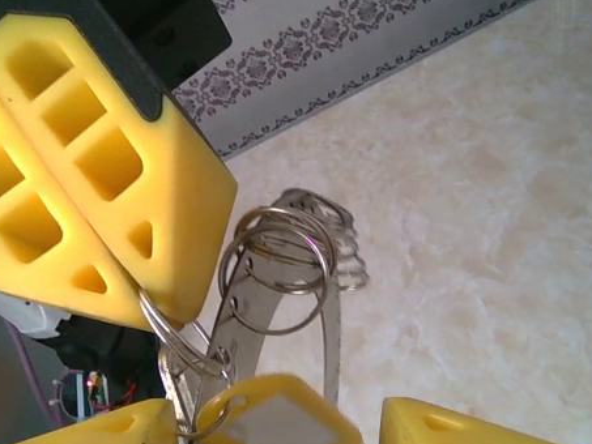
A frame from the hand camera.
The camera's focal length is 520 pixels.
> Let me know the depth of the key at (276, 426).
approximately 9.4 cm
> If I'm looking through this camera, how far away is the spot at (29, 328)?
approximately 46.4 cm
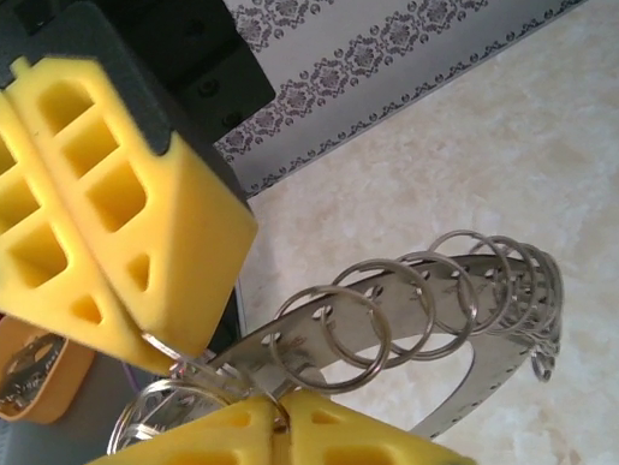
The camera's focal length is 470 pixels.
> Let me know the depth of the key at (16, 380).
approximately 78.2 cm
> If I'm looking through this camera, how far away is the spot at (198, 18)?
approximately 12.8 cm
